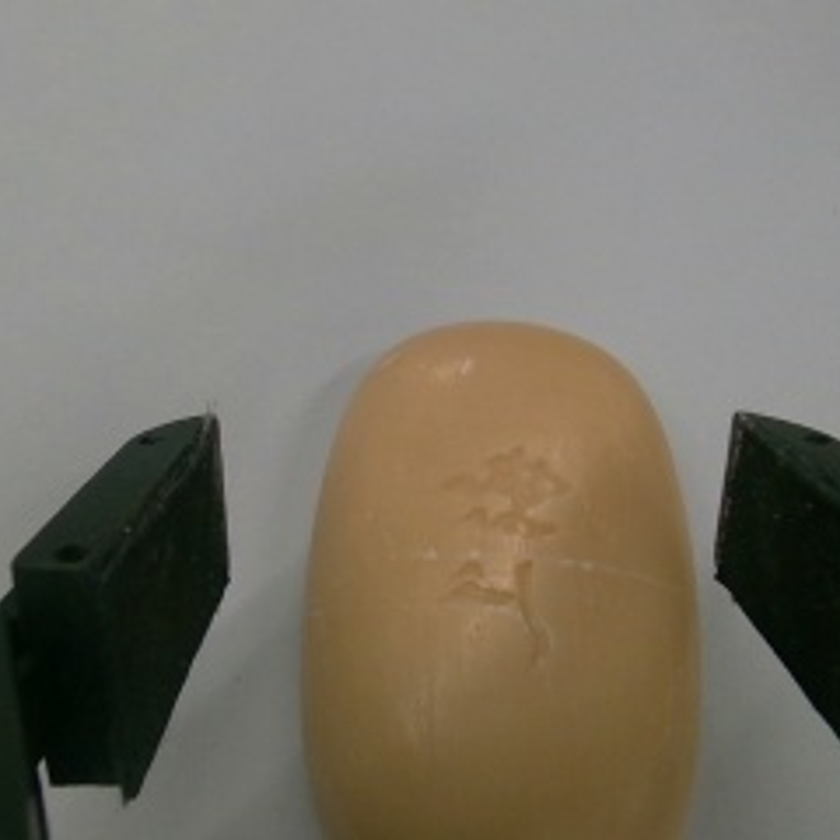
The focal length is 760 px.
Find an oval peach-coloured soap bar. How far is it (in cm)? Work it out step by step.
Location: (502, 631)
Endpoints: (309, 580), (691, 580)
Size in pixels = 691 - 309 = 382 px
Physical size ~ 5.5 cm
Depth = focal length * physical size / size in pixels = 760 * 5.5 / 382 = 10.9 cm
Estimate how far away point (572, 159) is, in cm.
17.8
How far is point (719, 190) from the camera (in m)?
0.172
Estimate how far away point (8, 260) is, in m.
0.166
